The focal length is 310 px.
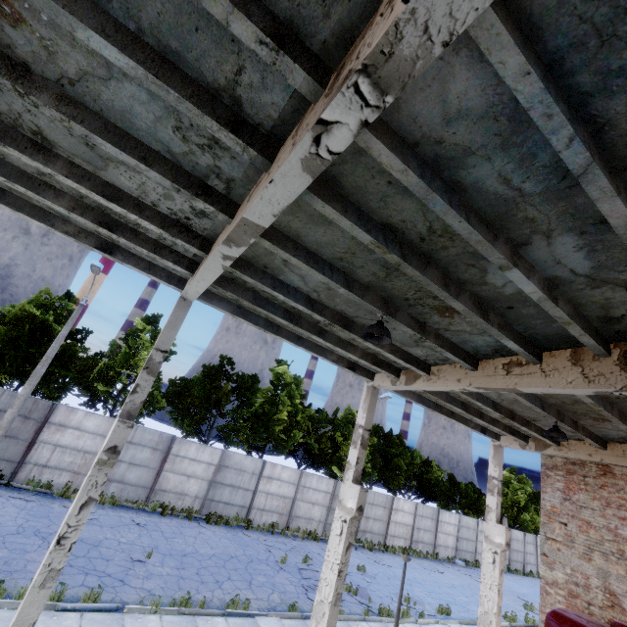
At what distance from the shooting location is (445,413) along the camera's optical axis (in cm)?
1108

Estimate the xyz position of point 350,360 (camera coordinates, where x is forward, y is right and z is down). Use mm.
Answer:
(9258, 1085, 1374)

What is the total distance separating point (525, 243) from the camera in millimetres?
3918

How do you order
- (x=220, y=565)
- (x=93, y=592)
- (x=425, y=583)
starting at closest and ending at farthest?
(x=93, y=592) < (x=220, y=565) < (x=425, y=583)

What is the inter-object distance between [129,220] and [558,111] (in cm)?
614

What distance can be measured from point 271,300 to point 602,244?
18.1 feet

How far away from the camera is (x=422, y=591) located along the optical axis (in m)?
17.7

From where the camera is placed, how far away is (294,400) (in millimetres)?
25578

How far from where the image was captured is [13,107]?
4.03 meters

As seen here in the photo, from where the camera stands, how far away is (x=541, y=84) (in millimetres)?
2262

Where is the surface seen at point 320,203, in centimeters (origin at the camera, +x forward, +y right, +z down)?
(378, 9, -133)

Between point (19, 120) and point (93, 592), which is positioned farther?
point (93, 592)

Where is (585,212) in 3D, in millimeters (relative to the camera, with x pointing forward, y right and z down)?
(3355, 2910, -1085)

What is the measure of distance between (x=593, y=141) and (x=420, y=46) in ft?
6.73

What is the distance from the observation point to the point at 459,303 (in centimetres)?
488

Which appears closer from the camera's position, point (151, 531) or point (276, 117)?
point (276, 117)

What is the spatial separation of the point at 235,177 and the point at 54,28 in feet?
6.86

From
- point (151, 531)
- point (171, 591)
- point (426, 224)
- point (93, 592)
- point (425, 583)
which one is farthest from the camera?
point (425, 583)

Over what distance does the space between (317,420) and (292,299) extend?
23.8m

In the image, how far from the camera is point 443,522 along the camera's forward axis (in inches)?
1112

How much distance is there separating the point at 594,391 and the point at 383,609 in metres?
13.6

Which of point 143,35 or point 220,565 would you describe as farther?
point 220,565

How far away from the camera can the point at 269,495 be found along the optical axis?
20516 millimetres
